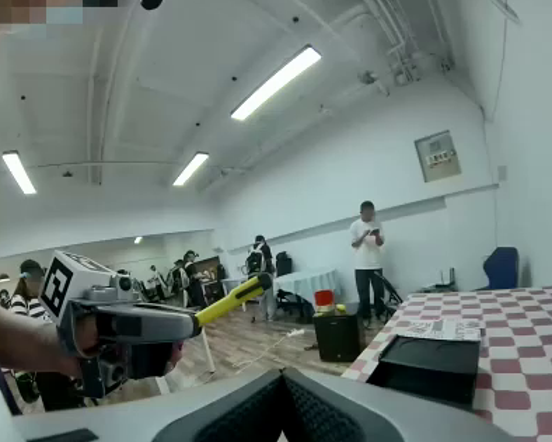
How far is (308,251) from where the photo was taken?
3.770 m

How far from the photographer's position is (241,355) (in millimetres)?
2235

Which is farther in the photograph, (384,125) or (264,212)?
(264,212)

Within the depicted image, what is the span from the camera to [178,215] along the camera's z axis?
5.002m

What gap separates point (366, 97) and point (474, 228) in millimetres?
2285

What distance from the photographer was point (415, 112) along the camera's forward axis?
240.6 centimetres

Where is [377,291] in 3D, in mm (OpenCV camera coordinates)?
(1282, 845, 2390)

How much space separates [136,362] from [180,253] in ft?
19.608

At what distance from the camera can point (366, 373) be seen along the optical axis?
0.475m

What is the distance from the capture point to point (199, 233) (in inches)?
236.04

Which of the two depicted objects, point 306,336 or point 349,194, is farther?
point 349,194

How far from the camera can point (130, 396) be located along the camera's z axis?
146.5cm

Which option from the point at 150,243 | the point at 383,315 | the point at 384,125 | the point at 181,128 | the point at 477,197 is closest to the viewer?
the point at 477,197

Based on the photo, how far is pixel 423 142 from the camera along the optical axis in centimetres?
235.9

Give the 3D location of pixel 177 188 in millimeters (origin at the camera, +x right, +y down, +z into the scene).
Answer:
(-2433, -853, 5107)

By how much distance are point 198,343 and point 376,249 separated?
2.959 meters

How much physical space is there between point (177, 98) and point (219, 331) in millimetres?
3680

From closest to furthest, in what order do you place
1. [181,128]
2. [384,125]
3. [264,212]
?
[384,125], [181,128], [264,212]

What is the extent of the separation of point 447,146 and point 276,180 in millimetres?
2852

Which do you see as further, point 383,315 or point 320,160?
point 320,160

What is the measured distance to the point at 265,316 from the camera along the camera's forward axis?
3508 mm

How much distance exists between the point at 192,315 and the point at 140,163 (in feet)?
13.695

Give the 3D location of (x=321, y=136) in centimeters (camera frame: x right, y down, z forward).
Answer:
(72.5, -138.7, 341.7)
